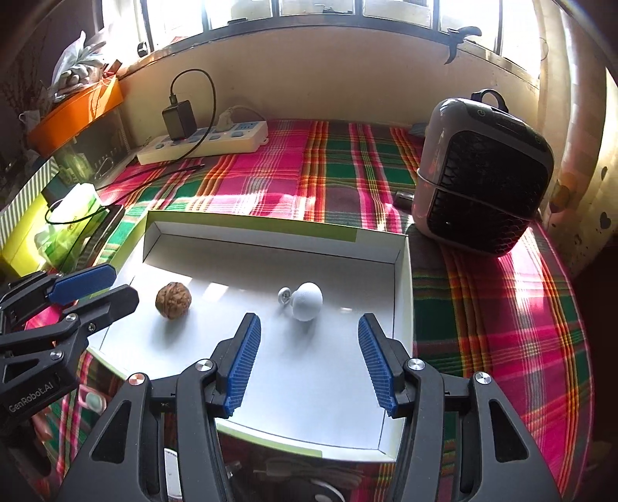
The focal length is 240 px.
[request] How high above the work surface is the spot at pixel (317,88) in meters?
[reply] 0.068 m
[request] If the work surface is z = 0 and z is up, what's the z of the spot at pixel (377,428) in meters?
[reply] 0.000 m
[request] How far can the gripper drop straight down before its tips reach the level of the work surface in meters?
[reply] 0.032 m
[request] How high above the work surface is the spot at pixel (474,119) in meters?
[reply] 0.123 m
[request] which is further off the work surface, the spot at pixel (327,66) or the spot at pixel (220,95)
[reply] the spot at pixel (327,66)
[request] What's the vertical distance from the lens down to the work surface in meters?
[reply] 0.157 m
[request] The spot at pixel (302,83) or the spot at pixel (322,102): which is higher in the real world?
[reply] the spot at pixel (302,83)
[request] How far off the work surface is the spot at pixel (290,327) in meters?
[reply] 0.000 m
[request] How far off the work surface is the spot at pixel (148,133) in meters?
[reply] 0.023 m
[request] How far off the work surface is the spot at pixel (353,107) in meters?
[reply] 0.032 m
